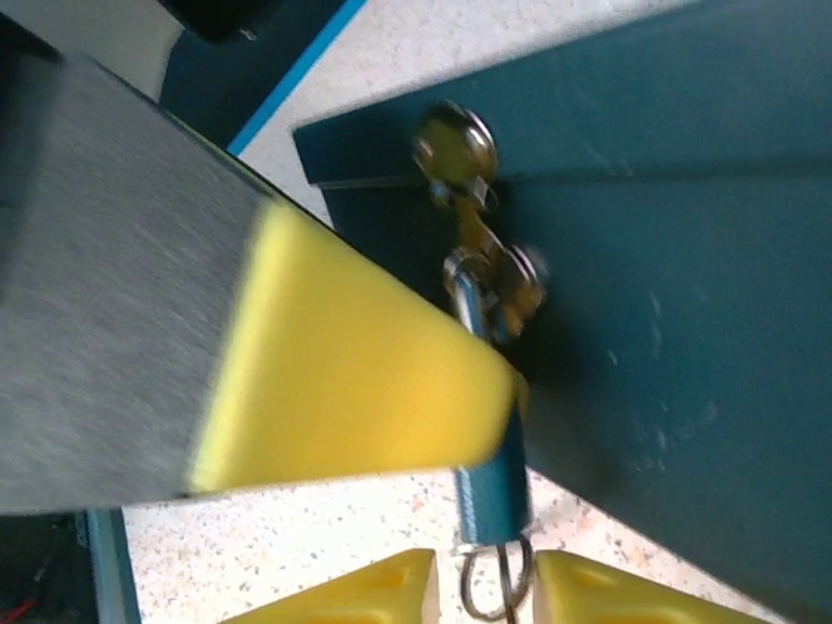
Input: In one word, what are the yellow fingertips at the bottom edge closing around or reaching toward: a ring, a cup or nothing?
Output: Ring
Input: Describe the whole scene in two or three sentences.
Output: A dark teal box or case with a metal latch sits on a pale speckled surface, and a small teal cylinder with a wire loop at its end hangs from the latch. A blurry grey and yellow part covers much of the left side, and two yellow fingertips show at the bottom edge. Other dark objects, one with a bright blue edge, are partly visible at the left.
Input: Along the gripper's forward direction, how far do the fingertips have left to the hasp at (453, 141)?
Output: 26 millimetres
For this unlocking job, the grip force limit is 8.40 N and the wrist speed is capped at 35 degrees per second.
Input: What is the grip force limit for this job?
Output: 8.40 N
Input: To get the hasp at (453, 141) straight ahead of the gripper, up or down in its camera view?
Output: Up
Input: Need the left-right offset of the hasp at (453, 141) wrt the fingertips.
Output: 5 millimetres to the left
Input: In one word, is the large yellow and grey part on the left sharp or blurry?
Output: Blurry
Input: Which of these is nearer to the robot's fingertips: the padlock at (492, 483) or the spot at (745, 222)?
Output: The padlock
